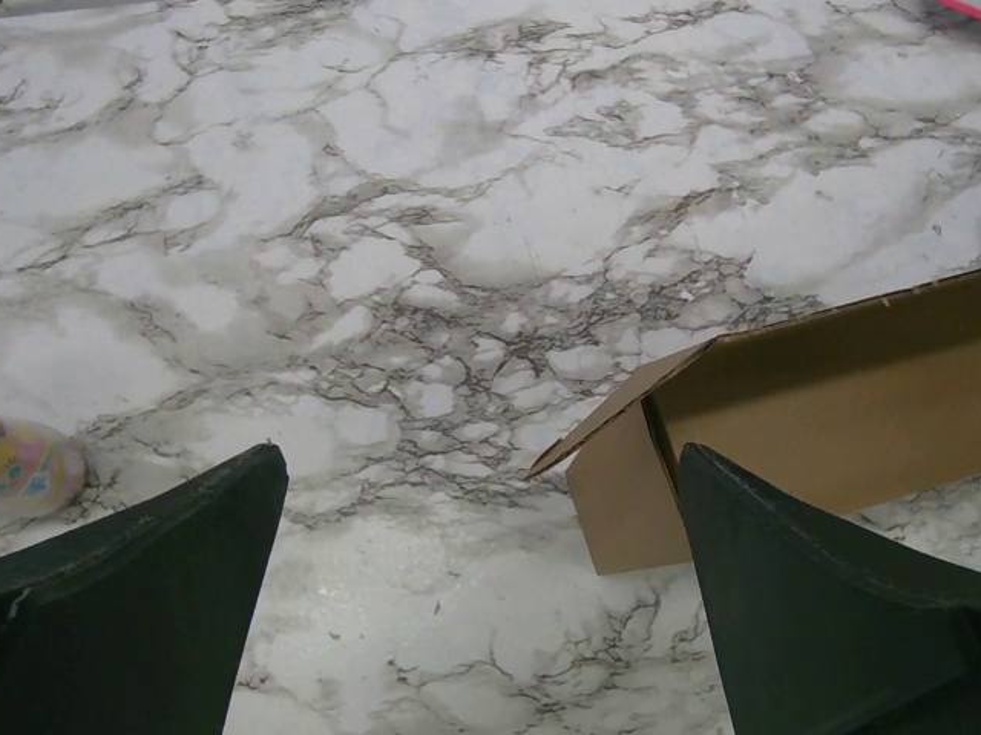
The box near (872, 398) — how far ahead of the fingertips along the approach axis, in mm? Around 44 mm to go.
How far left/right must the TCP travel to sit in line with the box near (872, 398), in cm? Something like 12.0 cm right.
